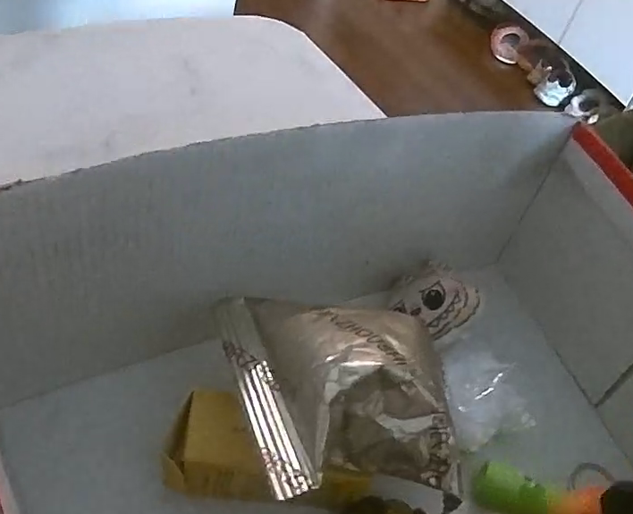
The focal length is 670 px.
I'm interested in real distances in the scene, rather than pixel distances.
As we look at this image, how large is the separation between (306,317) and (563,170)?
0.159 meters

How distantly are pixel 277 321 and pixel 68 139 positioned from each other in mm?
213

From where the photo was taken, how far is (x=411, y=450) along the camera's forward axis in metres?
0.208

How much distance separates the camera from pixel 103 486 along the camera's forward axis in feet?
0.789

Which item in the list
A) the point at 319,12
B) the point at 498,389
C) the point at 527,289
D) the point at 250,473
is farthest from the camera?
the point at 319,12

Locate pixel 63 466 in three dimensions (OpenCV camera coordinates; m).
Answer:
(-0.102, 0.078, 0.243)

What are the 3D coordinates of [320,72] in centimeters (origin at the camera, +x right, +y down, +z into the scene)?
(0.1, -13.5, 47.4)

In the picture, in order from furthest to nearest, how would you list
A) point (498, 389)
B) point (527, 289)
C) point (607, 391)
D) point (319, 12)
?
point (319, 12) → point (527, 289) → point (607, 391) → point (498, 389)

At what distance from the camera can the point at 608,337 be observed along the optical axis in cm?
30.2

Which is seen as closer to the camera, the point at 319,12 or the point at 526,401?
the point at 526,401

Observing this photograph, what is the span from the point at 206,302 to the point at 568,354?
0.187 meters

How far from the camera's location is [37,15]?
3.589ft

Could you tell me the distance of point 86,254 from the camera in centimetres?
22.3

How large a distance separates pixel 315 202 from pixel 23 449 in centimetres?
15.3

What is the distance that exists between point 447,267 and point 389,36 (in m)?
1.997

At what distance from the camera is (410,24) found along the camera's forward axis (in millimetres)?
2287

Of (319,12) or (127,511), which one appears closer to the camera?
(127,511)

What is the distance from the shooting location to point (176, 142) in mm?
387

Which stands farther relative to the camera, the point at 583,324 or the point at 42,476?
the point at 583,324

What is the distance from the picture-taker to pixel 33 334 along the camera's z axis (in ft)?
0.766

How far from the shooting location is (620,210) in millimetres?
283

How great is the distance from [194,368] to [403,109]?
1.695m

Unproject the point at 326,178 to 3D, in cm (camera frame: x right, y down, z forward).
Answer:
(0.4, -3.1, 26.0)
